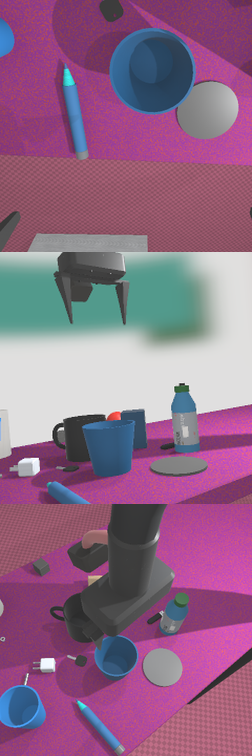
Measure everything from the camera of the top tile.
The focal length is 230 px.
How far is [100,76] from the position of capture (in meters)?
0.326

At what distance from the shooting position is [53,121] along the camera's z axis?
0.362 meters

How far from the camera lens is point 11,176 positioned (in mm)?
1629

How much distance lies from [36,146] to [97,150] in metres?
0.095

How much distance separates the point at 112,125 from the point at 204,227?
1.716 meters

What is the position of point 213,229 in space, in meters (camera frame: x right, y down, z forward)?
(0.700, 0.824, 1.731)

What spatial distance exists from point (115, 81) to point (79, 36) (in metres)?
0.098

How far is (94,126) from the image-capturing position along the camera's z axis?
360 mm

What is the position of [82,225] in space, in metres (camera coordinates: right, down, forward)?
(-0.317, 0.749, 1.789)

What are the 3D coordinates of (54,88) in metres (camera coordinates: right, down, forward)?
(-0.098, -0.053, 0.339)

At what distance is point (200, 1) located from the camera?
27.2 cm

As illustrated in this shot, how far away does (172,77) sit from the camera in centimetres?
29.6

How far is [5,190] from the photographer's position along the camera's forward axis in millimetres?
1685

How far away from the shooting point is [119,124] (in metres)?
0.355

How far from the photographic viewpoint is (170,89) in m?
0.282
